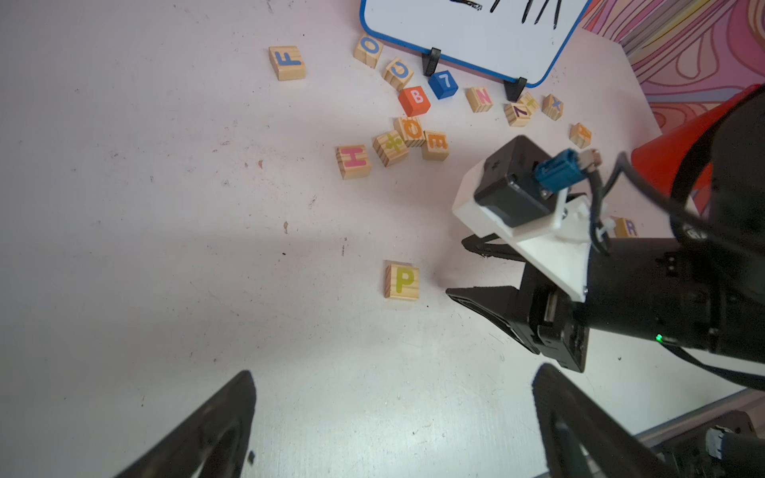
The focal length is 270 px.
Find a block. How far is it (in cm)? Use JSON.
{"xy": [288, 63], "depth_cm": 28.0}
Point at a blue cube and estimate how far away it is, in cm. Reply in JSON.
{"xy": [442, 82], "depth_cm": 35.7}
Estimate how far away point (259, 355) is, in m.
0.208
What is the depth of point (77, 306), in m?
0.181
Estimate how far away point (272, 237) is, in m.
0.238
